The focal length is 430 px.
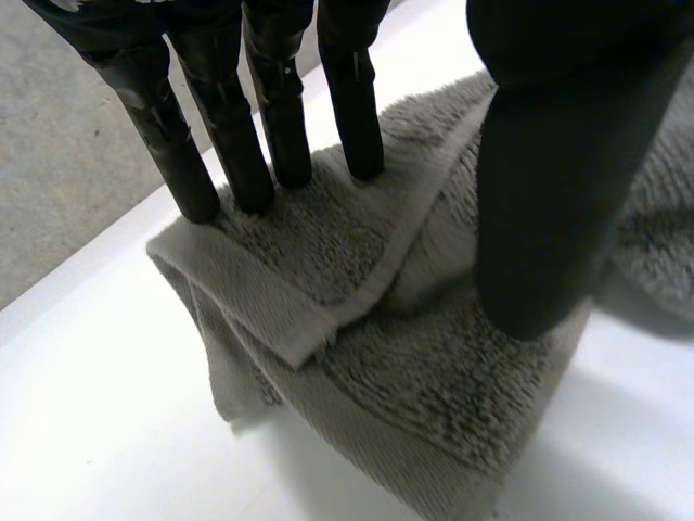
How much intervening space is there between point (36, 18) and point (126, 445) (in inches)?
20.38

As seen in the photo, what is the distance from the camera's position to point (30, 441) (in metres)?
0.272

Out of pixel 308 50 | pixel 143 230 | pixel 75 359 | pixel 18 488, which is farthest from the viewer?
pixel 308 50

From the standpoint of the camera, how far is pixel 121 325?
33.2cm

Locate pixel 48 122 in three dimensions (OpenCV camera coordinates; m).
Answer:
(-0.368, -0.174, 0.518)

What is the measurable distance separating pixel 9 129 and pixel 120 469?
1.566 ft

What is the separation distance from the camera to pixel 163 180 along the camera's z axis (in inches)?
23.81

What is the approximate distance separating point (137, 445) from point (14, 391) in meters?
0.175

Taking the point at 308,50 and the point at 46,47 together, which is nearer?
the point at 46,47

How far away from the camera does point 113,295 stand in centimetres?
37.2

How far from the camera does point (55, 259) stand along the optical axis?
21.98 inches

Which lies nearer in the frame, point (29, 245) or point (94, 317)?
point (94, 317)

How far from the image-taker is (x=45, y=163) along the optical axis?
526 millimetres

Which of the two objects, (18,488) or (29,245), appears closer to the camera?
(18,488)

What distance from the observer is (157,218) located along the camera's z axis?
1.650ft

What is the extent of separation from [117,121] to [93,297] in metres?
0.288

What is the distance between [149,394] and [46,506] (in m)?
0.070

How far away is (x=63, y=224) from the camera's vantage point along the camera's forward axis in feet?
1.816

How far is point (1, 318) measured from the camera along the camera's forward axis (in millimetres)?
512

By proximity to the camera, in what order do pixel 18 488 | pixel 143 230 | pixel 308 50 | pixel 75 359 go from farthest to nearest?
pixel 308 50 → pixel 143 230 → pixel 75 359 → pixel 18 488

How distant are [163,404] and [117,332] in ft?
0.357

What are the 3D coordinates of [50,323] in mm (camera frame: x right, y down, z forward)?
(-270, 54, 383)

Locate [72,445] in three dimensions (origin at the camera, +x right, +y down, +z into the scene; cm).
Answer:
(-16.5, 10.8, 25.2)
